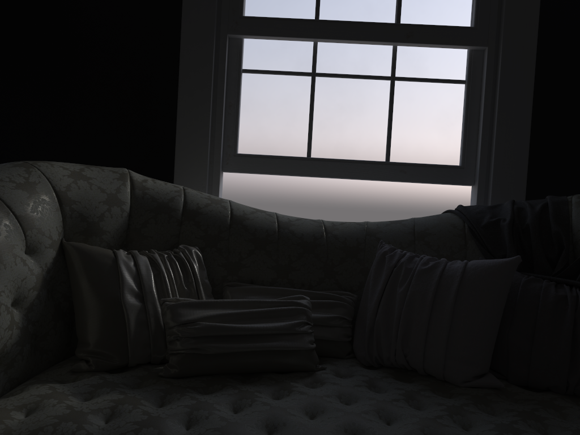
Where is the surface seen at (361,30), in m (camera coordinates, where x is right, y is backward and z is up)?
(0.37, -2.63, 1.03)

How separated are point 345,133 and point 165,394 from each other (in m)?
1.75

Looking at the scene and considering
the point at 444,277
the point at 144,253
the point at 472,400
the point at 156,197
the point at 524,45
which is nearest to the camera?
the point at 472,400

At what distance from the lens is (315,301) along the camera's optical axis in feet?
6.33

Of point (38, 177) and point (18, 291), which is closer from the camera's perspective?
point (18, 291)

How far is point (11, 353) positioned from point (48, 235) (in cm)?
41

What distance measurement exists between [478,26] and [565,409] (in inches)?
76.4

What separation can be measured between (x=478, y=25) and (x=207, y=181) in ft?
5.36

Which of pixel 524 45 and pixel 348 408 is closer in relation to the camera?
pixel 348 408

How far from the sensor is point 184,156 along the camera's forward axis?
2.65 meters

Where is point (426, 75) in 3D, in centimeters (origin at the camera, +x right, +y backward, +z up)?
(74, -271, 82)

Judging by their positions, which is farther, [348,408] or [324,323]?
[324,323]

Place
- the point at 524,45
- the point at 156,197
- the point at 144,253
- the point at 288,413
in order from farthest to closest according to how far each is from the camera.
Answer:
1. the point at 524,45
2. the point at 156,197
3. the point at 144,253
4. the point at 288,413

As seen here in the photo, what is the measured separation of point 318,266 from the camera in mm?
2090

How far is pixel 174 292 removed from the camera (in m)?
1.79

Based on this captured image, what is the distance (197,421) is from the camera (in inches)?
51.2

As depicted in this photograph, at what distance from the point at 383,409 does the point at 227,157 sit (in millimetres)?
1691

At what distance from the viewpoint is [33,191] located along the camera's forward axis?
5.65ft

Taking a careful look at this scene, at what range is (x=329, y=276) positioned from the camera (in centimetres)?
208

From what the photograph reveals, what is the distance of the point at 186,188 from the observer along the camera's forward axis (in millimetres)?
2251

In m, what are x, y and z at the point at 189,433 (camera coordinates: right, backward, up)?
(-0.25, -1.25, -0.51)

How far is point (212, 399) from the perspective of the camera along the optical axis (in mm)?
1413

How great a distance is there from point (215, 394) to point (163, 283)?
49 cm
